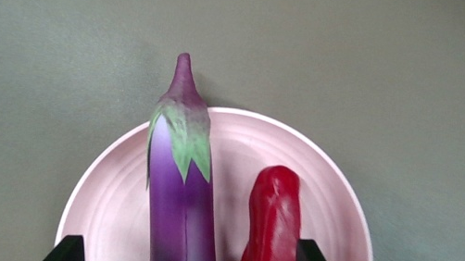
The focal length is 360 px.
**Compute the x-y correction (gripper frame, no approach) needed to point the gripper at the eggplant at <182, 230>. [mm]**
Left by 5 millimeters and up by 5 millimeters.

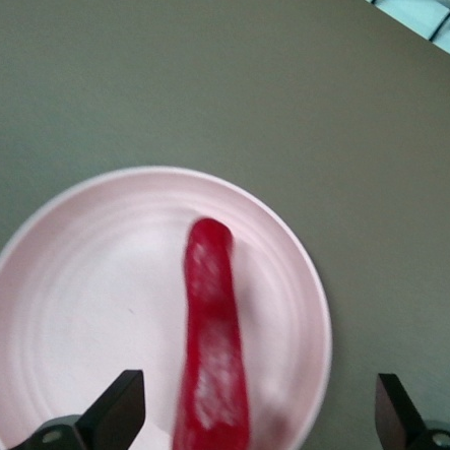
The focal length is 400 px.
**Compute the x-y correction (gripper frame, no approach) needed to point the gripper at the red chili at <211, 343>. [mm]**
Left by 27 millimeters and up by 10 millimeters.

